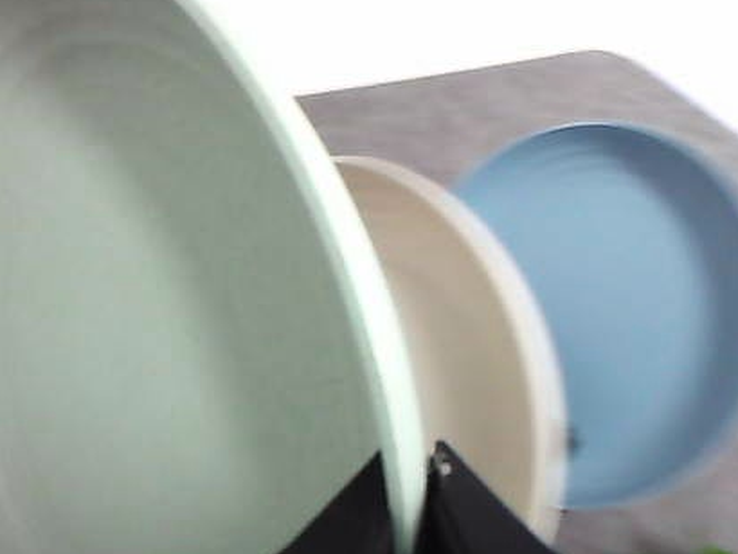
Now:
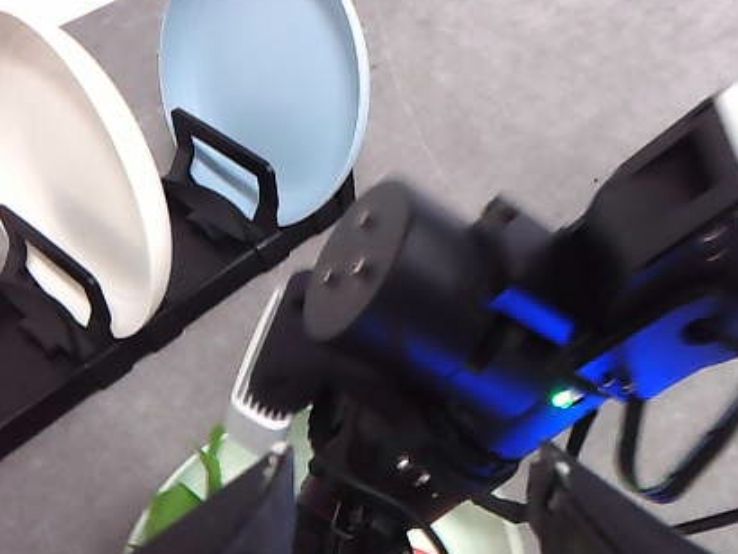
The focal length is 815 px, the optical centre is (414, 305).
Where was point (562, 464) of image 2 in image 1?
on the gripper
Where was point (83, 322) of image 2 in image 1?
out of view
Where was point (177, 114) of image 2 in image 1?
hidden
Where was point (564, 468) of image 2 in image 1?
on the gripper
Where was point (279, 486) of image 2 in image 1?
on the gripper
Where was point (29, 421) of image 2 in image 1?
out of view
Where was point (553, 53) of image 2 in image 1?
out of view
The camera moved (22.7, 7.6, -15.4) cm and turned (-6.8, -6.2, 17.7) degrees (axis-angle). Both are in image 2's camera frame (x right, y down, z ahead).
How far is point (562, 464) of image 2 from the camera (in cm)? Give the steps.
Same point in image 1: it moves with the camera, so can't triangulate
Estimated depth ≈ 11.9 cm
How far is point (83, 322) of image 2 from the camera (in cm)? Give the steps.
Same point in image 1: out of view, so can't triangulate
Estimated depth ≈ 52.8 cm
